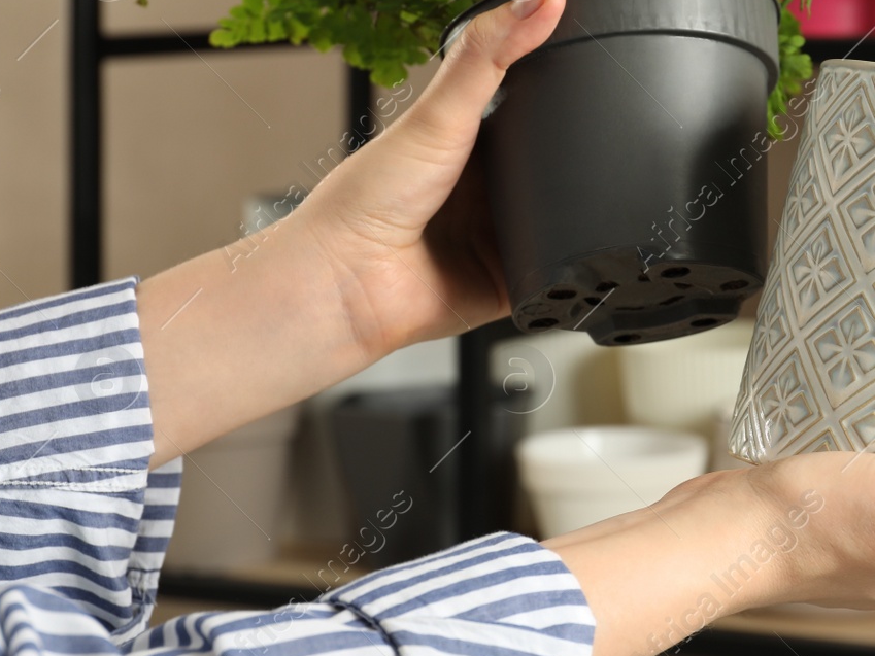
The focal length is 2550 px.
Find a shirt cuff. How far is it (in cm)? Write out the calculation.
Position in the image: (56, 455)
Opposite edges: (30, 303), (119, 640)
Size in the image = sqrt((119 - 30)**2 + (640 - 303)**2) = 349 px
Real size ~ 12.4 cm
Distance = focal length * real size / size in the image = 2550 * 12.4 / 349 = 90.6 cm
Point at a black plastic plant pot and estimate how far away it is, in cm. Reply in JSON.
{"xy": [635, 151], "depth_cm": 90.8}
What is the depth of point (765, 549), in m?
0.86
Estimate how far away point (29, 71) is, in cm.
183.4
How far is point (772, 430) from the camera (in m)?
0.88
